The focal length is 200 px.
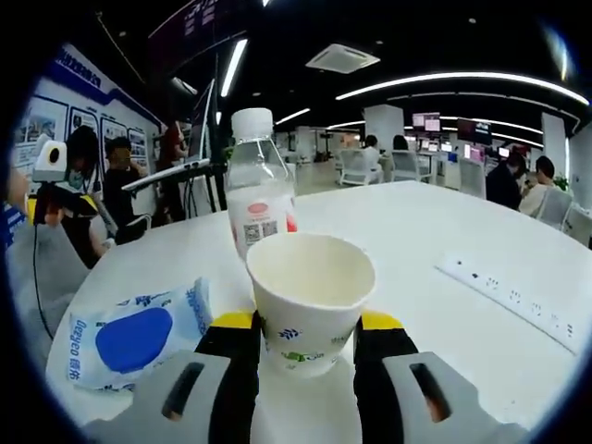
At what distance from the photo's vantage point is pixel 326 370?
10.7 centimetres

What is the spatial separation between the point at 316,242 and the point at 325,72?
464.6 centimetres

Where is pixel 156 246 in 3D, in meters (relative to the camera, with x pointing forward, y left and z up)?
(0.318, 0.307, -0.044)

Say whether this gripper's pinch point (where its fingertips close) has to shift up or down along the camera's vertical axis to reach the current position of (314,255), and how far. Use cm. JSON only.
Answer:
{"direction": "up", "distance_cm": 3.7}

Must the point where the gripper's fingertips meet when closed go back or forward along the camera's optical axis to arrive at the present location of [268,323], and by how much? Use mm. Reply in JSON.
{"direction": "back", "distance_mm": 47}

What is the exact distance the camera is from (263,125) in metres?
0.128

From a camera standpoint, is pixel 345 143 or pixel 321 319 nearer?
pixel 321 319

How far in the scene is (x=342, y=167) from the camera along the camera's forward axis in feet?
9.266

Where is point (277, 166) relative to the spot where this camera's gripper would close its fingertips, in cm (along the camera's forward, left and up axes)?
(0.9, 3.1, 9.8)

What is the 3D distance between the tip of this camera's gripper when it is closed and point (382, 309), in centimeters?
7.8

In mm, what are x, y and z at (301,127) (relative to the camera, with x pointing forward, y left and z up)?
(4933, 97, 2734)

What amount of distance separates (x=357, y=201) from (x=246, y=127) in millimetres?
437

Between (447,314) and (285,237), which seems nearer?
(285,237)

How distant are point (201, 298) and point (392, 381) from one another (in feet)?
0.556

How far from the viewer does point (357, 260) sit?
103 millimetres

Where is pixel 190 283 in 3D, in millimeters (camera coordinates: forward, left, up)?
(215, 149, -76)

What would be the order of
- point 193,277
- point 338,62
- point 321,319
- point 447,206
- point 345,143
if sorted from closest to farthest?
point 321,319 → point 193,277 → point 447,206 → point 338,62 → point 345,143

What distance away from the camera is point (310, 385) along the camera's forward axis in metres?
0.102

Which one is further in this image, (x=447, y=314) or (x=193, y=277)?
(x=193, y=277)

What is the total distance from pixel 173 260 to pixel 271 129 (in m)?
0.271

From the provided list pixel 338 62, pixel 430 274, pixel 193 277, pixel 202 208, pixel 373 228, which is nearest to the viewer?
pixel 430 274

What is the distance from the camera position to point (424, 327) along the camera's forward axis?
0.133 metres

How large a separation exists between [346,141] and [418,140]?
2.506 m

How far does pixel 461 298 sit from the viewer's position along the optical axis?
0.151 meters

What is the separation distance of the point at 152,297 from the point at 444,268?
37.0 centimetres

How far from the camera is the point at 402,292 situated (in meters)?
0.182

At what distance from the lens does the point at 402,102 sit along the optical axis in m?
4.175
